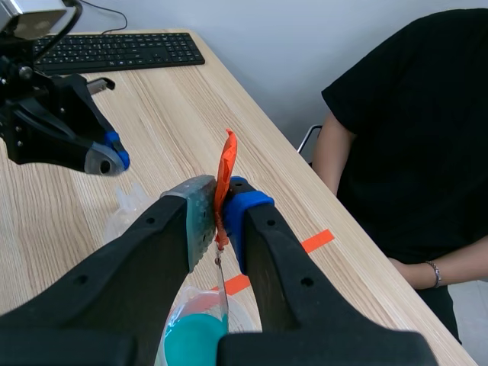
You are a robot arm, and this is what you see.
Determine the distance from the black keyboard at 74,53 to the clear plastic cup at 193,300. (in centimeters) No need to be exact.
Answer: It comes to 57 centimeters.
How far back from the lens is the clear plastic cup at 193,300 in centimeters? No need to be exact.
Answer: It's 31 centimeters away.
